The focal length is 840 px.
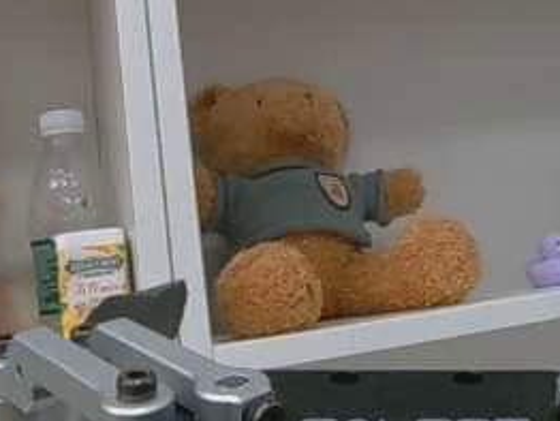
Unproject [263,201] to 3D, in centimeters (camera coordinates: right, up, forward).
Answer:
(-1.2, 0.8, 66.6)

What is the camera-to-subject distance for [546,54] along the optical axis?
0.89 m

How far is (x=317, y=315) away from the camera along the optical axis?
55.8cm

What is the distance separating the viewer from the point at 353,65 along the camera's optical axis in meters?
0.82

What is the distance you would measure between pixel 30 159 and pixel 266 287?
29.1 centimetres

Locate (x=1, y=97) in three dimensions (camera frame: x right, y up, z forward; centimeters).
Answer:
(-23.7, 9.8, 73.1)

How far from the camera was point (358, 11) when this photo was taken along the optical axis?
832 mm

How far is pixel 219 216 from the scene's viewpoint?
0.68 metres

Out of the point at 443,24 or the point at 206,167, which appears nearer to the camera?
the point at 206,167

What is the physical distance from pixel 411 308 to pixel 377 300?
0.091 feet

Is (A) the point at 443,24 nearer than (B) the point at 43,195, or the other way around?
(B) the point at 43,195

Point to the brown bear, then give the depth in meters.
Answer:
[302, 208], 0.661 meters

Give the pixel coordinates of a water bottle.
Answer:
[65,178]

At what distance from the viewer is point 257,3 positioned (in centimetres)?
80.3

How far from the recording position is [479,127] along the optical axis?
85.5 cm

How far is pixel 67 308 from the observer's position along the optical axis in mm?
533

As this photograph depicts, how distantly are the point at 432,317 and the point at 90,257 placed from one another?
223 millimetres

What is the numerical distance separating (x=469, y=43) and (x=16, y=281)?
1.634 feet
